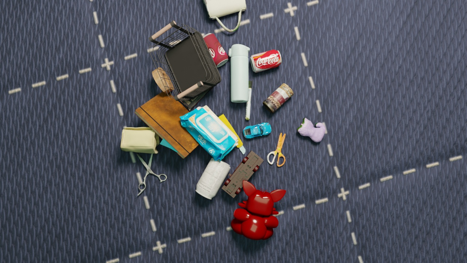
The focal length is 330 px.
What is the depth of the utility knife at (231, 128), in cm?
123.0
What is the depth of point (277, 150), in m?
1.23
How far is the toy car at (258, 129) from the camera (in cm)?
122.5
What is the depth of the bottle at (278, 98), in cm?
121.8
